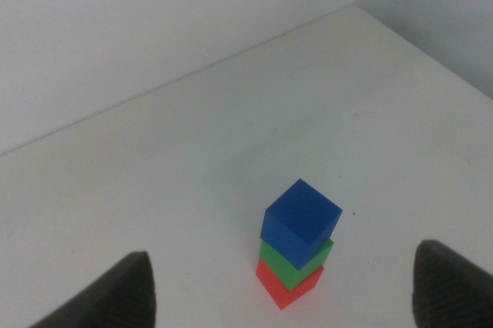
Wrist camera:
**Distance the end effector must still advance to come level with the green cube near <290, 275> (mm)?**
239 mm

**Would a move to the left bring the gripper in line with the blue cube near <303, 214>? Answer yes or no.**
no

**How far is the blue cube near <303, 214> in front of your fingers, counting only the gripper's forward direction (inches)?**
9.0 in

